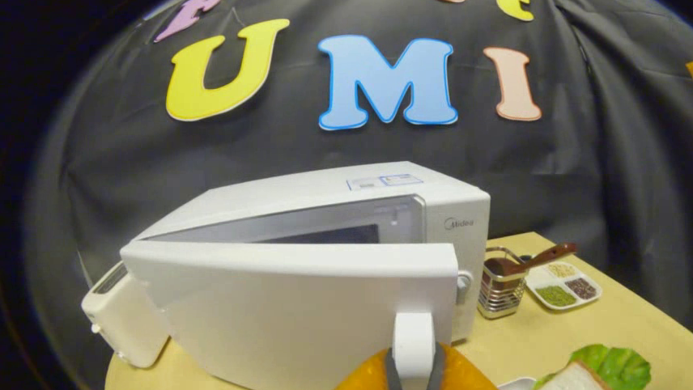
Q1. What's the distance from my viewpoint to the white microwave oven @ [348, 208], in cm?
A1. 26.0 cm

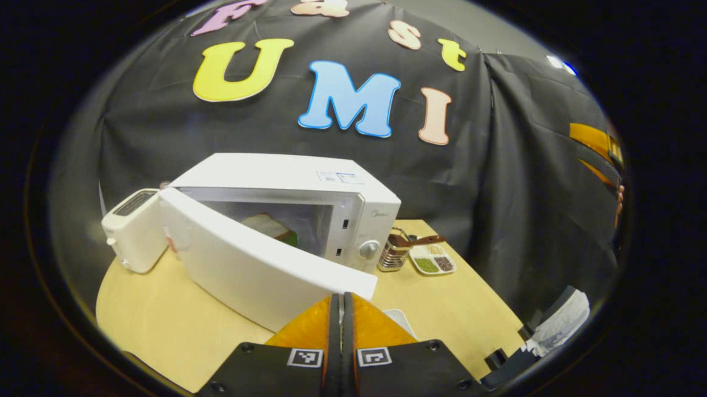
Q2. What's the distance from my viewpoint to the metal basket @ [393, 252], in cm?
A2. 49.1 cm

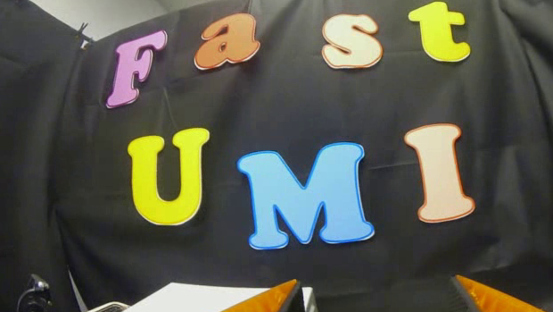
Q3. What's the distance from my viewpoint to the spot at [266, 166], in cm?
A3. 80.9 cm

